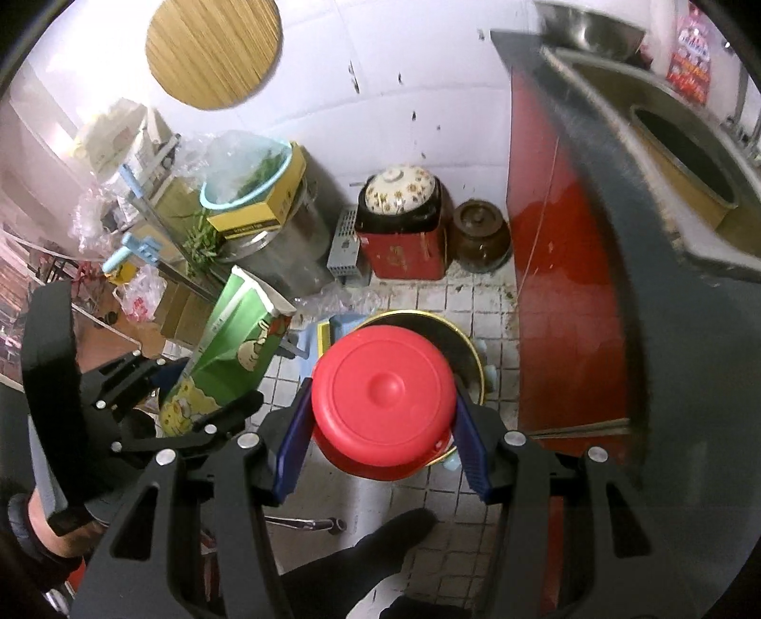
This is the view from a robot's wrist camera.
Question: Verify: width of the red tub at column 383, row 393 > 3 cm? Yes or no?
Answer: Yes.

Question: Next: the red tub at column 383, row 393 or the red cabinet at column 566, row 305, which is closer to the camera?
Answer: The red tub.

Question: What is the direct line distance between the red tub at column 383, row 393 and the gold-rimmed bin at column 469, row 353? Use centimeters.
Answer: 35 cm.

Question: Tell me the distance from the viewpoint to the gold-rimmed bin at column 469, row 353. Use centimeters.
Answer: 42 cm.

